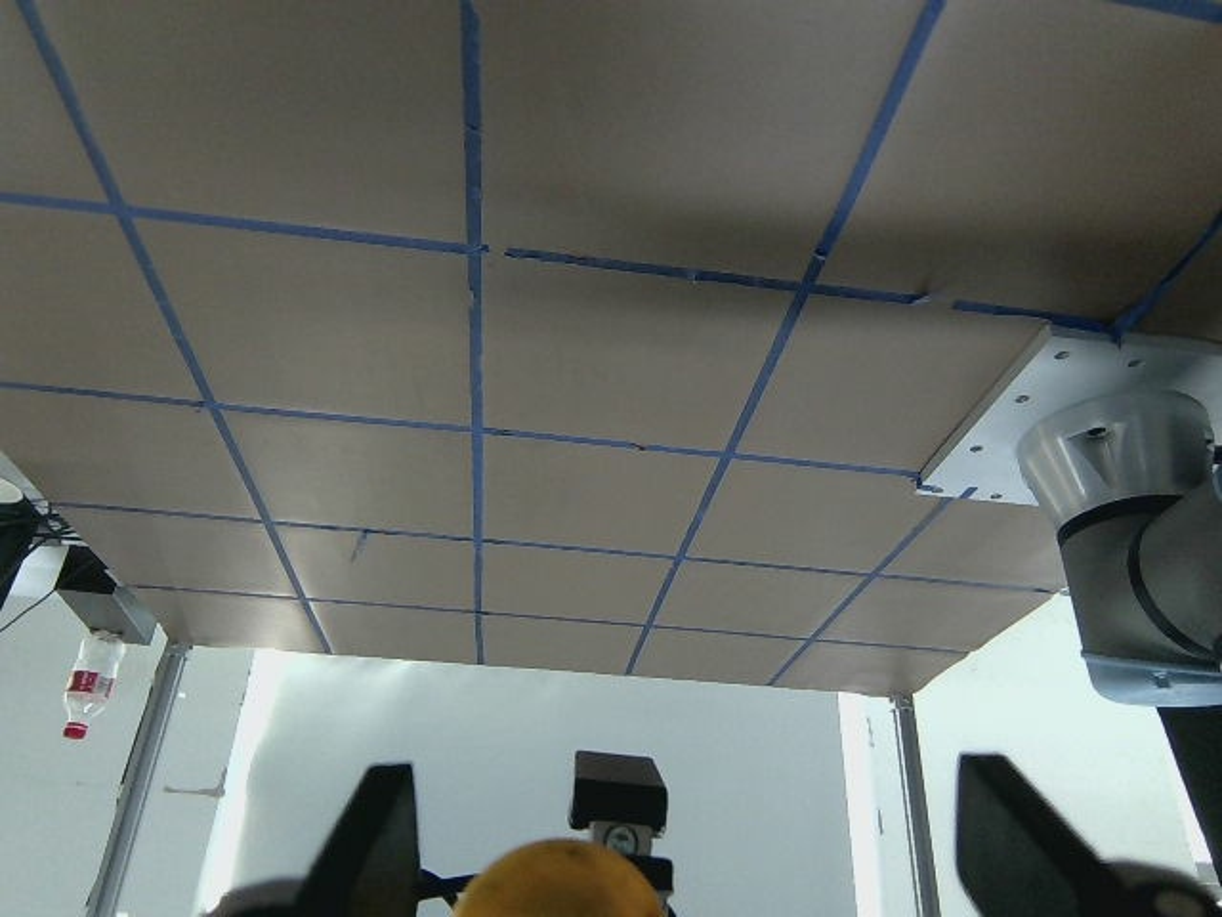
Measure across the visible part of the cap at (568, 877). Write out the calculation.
Real span ≈ 4.6 cm
Edges: (476, 877), (644, 877)
Apparent span = 644 - 476 = 168 px
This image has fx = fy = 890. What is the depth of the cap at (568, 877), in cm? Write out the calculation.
Distance = focal length · real span / apparent span = 890 · 4.6 / 168 = 24.4 cm
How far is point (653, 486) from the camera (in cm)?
91.0
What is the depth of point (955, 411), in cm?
77.5
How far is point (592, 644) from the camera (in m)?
1.338
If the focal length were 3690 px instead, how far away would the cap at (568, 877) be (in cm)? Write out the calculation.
Distance = focal length · real span / apparent span = 3690 · 4.6 / 168 = 101.0 cm
